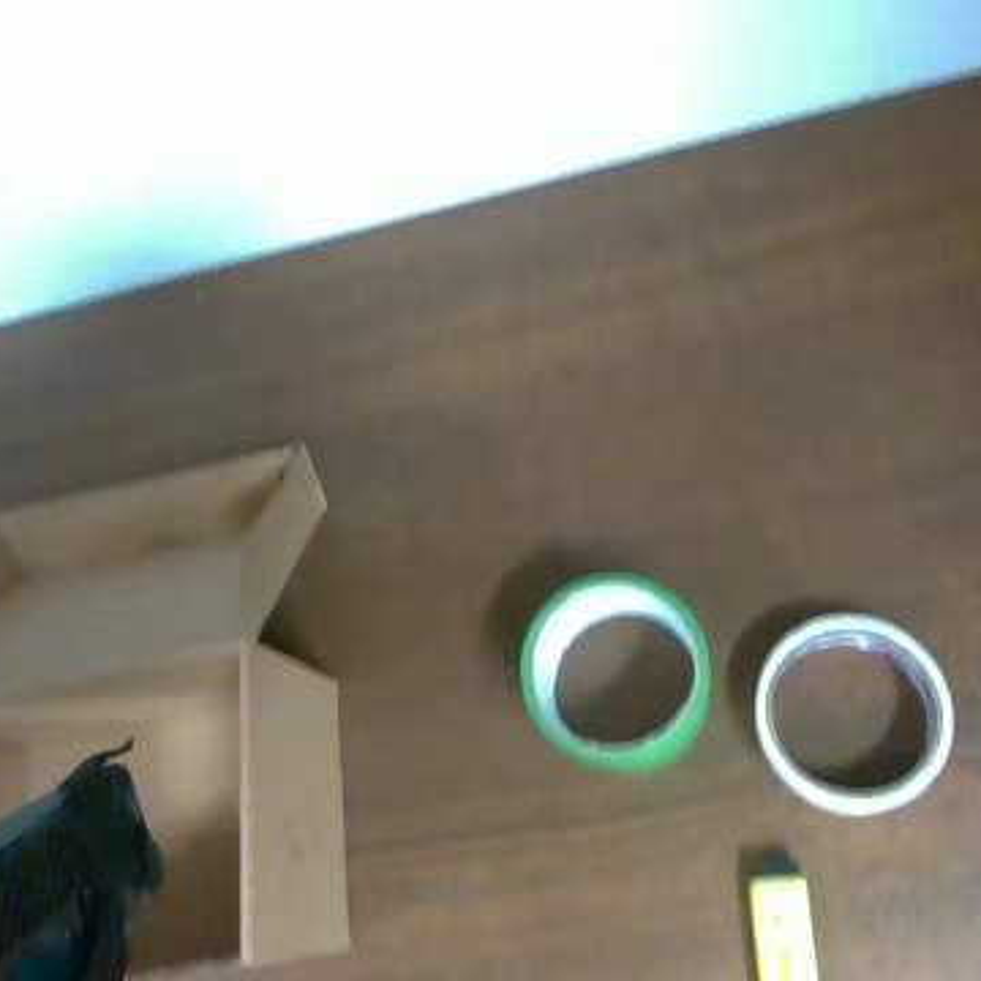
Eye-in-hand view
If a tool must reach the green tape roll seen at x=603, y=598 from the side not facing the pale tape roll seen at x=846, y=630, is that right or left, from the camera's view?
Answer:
Left
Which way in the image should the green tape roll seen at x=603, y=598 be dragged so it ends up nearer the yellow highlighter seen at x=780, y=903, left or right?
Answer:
Right
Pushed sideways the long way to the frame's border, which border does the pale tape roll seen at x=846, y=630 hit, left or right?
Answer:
Left
